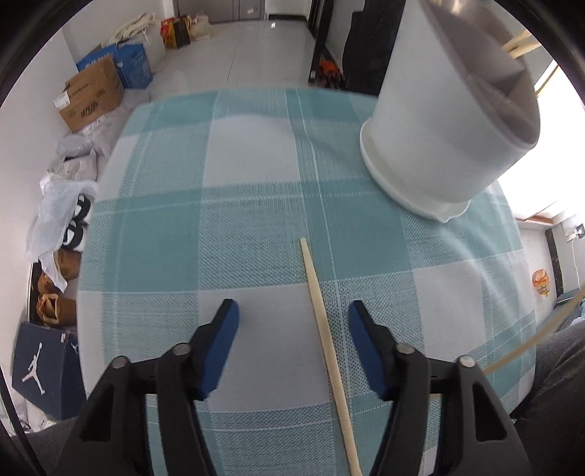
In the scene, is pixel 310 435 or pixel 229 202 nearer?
pixel 310 435

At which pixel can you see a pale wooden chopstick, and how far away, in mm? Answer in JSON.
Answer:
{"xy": [325, 330], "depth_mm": 122}

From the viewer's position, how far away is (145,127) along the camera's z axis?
0.16 meters

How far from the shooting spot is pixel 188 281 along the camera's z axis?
124mm

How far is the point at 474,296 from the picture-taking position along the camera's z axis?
138 millimetres

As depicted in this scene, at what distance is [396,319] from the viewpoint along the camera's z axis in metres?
0.13

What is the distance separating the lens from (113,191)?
0.14 m

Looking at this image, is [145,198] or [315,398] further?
[145,198]

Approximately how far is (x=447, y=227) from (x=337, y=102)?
0.534 feet

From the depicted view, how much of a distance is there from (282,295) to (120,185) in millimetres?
155

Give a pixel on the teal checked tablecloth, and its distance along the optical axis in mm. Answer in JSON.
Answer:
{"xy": [256, 220], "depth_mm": 142}

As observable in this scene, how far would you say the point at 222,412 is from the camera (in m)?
0.10

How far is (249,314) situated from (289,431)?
0.08 m

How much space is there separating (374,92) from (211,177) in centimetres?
41.8

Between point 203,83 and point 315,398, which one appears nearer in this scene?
point 315,398

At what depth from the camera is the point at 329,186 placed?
15.6 centimetres

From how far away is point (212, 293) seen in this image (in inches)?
4.88

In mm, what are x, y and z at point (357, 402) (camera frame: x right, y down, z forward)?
(40, 92, 109)

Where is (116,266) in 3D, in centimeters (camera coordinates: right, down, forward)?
(-11.9, 1.1, 11.9)
